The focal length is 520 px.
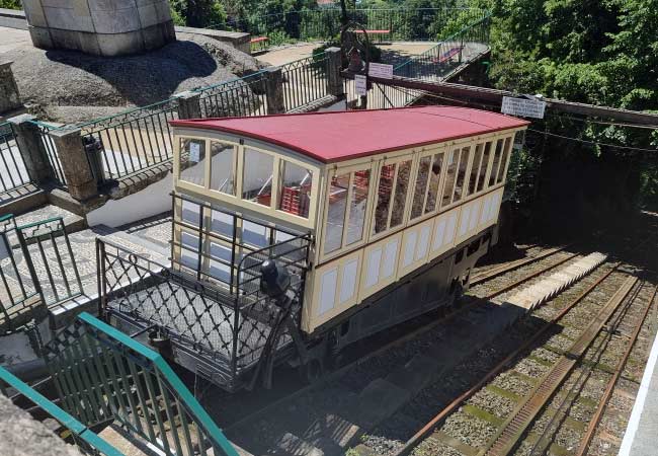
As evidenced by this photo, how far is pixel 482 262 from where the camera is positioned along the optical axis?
16.6 m

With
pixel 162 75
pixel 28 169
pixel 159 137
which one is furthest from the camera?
pixel 162 75

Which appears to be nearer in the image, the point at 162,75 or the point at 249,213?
the point at 249,213

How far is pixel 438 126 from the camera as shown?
313 inches

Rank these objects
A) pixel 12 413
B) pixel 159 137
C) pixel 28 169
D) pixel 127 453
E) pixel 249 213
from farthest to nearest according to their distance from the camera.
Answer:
pixel 159 137, pixel 28 169, pixel 249 213, pixel 127 453, pixel 12 413

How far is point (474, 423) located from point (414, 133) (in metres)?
4.32

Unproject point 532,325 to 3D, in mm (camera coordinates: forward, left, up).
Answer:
(11109, -4337, -2077)

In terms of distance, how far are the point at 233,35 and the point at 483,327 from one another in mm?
14262

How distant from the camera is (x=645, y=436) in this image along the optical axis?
6.74 m

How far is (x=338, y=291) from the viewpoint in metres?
6.47

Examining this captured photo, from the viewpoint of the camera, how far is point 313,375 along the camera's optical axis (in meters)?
7.55

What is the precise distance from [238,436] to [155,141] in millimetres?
7381

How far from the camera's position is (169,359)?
6.16m

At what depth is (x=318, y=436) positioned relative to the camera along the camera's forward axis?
6836 millimetres

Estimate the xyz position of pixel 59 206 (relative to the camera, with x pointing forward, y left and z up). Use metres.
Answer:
(9.62, 4.97, 0.40)

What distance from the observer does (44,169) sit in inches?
387

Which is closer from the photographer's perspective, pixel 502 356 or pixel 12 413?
pixel 12 413

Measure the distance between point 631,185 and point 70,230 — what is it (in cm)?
2113

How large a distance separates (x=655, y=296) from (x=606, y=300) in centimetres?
186

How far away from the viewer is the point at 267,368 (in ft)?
19.7

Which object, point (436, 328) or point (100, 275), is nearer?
point (100, 275)

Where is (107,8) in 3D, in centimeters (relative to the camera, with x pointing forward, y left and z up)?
(1423, 602, 597)

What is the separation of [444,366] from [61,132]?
7.58m
